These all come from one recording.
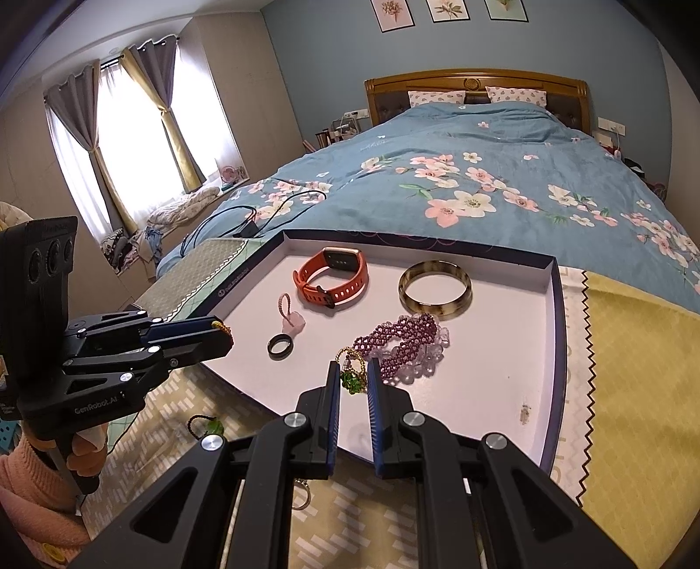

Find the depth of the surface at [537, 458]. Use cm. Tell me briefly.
9.9 centimetres or so.
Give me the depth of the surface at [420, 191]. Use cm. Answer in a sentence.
The surface at [420, 191] sits about 49.0 centimetres away.
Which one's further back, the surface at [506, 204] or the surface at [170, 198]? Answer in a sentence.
It would be the surface at [170, 198].
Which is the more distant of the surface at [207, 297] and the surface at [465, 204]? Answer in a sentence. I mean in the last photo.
My answer is the surface at [465, 204].
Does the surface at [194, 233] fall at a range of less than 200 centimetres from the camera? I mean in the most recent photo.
yes
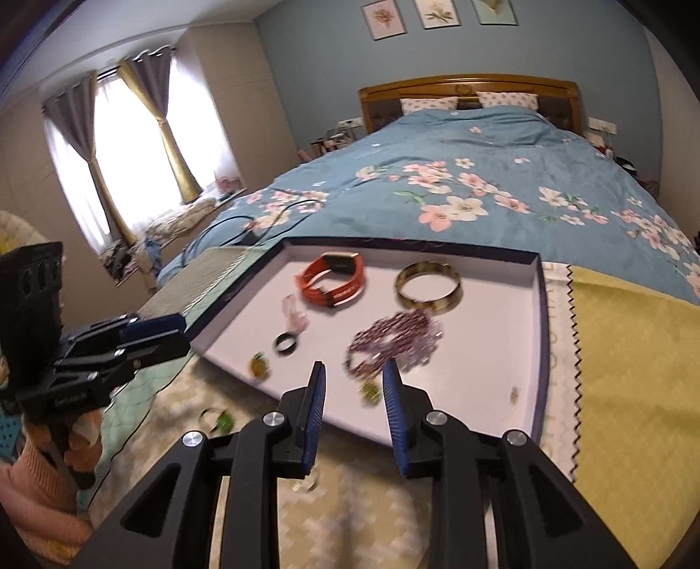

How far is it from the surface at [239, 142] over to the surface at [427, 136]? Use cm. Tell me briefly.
~184.4 centimetres
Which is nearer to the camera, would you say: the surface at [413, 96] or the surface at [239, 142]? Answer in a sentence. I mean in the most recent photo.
That's the surface at [413, 96].
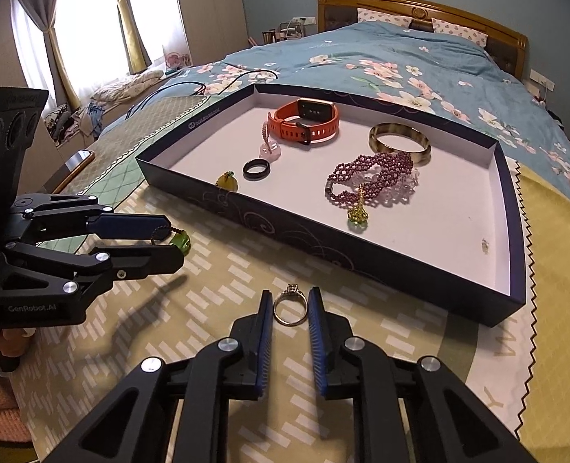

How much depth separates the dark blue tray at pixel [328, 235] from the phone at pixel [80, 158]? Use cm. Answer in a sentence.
It's 16.0 centimetres deeper.
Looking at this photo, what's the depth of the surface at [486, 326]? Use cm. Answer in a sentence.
I'd say 10.0 centimetres.
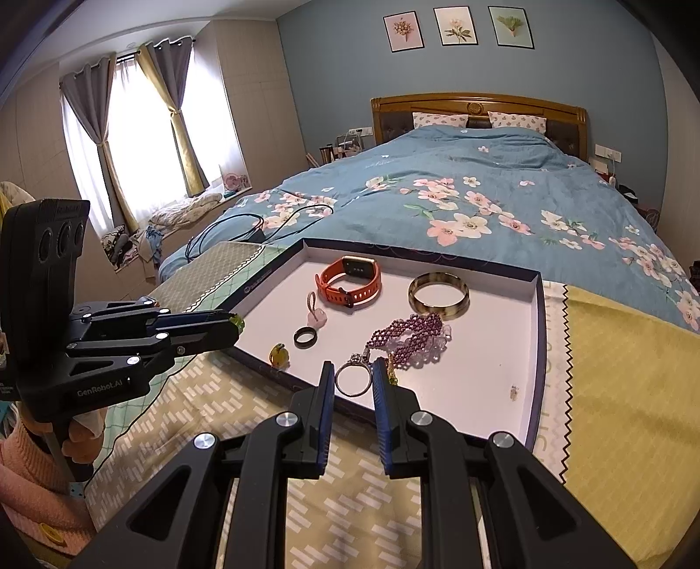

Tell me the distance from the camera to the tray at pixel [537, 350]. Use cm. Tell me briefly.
Roughly 17.1 centimetres.
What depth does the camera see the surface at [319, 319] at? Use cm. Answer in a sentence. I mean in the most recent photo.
The surface at [319, 319] sits about 25.8 centimetres away.
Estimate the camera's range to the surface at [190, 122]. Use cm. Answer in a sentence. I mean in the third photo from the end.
That's 178.6 centimetres.
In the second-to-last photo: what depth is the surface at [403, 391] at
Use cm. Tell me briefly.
About 6.1 centimetres.
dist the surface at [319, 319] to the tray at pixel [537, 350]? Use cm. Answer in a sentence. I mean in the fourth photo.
It comes to 19.7 centimetres.
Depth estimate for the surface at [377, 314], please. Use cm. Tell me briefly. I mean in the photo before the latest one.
Close to 11.9 centimetres.
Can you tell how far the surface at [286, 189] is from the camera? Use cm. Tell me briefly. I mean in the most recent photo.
Somewhere near 110.3 centimetres.
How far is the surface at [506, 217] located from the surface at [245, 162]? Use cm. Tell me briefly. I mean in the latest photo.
233.6 centimetres
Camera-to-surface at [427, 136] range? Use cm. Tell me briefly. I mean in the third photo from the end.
Roughly 104.5 centimetres from the viewpoint.
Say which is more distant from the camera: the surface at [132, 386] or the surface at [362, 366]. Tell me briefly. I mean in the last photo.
Farther: the surface at [362, 366]
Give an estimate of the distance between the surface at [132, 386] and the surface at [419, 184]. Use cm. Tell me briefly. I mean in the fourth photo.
About 75.0 centimetres apart.
